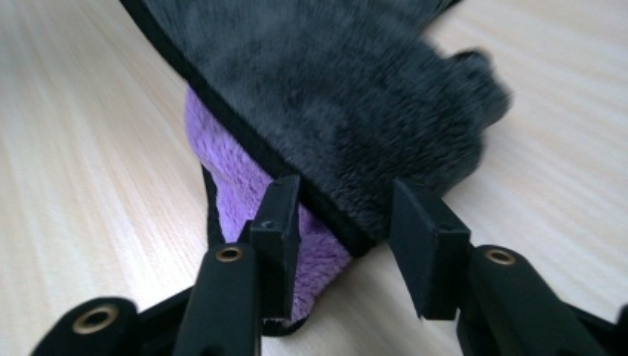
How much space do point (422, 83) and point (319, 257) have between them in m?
0.07

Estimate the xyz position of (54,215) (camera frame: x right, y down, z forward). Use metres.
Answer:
(-0.127, 0.019, 0.156)

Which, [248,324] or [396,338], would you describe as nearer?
[248,324]

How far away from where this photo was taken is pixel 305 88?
0.12 m

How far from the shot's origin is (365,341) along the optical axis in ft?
0.36

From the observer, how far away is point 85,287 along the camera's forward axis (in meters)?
0.13

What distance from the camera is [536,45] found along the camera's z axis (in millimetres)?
180

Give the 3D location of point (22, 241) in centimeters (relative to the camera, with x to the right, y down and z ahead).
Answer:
(-13.7, 3.0, 15.0)

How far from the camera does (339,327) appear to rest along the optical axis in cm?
11.5

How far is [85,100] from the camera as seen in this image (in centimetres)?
20.2

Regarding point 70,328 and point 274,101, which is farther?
point 274,101

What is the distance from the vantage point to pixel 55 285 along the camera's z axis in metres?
0.14

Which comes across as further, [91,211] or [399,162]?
[91,211]

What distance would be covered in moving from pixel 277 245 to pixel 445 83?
0.08m

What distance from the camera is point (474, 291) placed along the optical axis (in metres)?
0.06

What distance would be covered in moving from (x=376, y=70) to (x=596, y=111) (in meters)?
0.12

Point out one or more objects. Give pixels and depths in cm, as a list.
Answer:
- cloth (333,95): 11.5 cm

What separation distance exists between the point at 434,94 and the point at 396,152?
26mm
